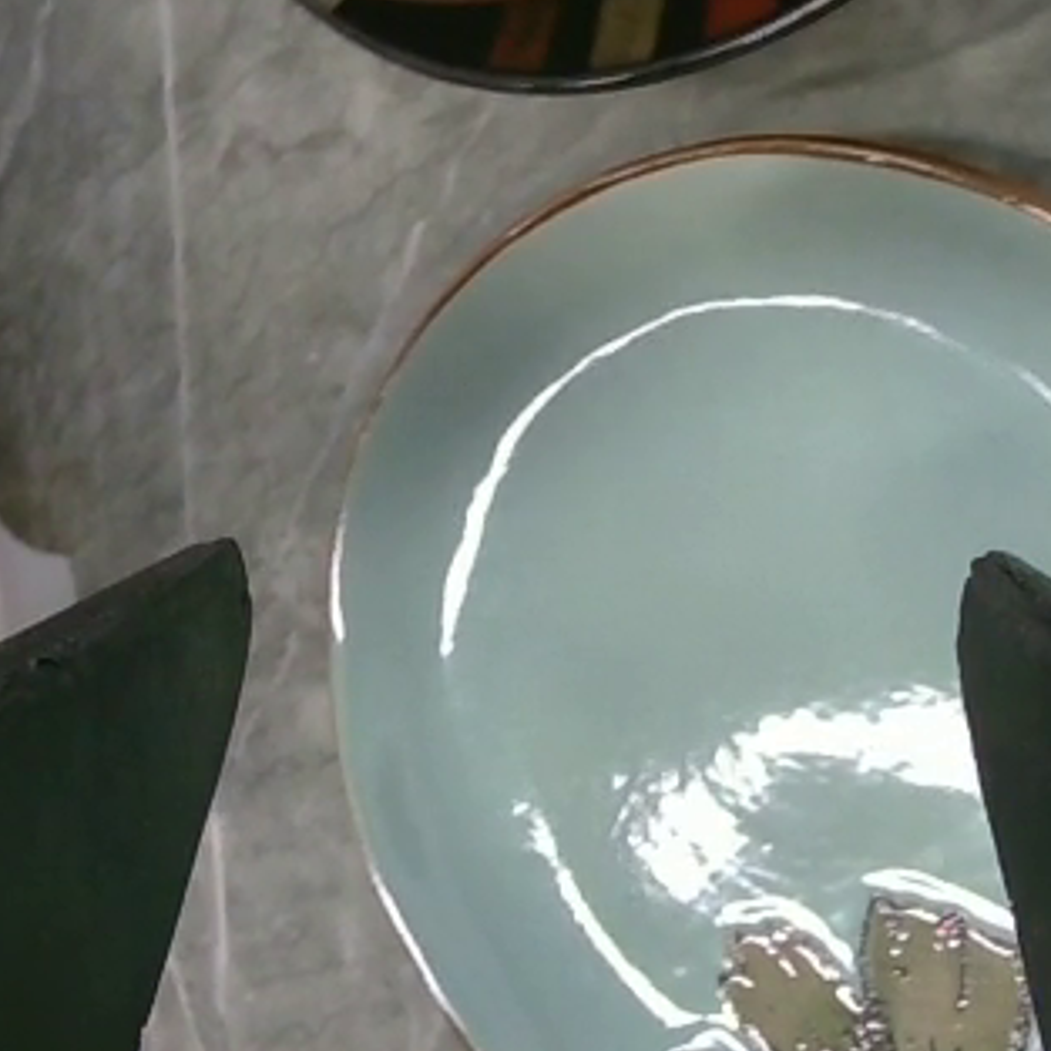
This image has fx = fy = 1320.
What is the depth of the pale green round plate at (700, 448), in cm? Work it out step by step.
Actual size ≈ 13.1 cm
Edge pixels: (585, 193), (996, 902)
Size in pixels = √((996 − 585)² + (902 − 193)²) = 820 px
Depth = focal length × actual size ÷ size in pixels = 1320 × 13.1 ÷ 820 = 21.1 cm
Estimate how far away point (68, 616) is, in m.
0.119
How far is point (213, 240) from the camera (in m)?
0.312
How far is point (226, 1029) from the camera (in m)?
0.352
